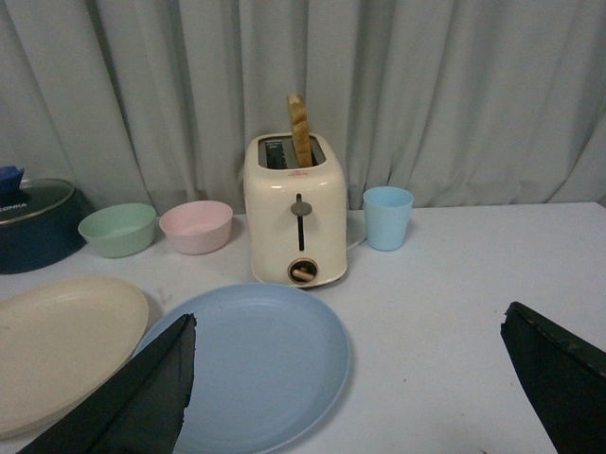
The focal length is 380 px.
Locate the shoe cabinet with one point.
I can't see the shoe cabinet here.
Point <552, 80>: more than 30 cm from the lens or not?
yes
does point <266, 311> exceed 36 cm in distance from the camera
yes
Depth reading at the light blue plate at pixel <251, 364> in centimetres? No need to be exact.
41 cm
